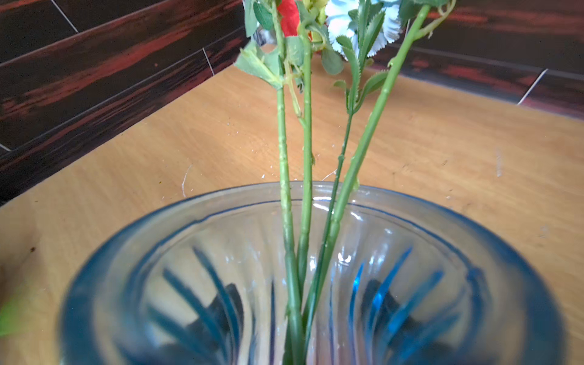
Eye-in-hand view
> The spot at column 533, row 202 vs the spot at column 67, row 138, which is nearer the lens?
the spot at column 533, row 202
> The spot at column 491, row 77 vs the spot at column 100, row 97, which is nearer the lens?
the spot at column 491, row 77
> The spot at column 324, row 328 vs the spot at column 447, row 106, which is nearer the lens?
the spot at column 324, row 328
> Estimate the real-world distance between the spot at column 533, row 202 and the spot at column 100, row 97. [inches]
31.3 inches
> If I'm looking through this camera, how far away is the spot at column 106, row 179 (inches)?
14.7 inches
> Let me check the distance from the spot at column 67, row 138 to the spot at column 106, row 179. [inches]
8.0 inches
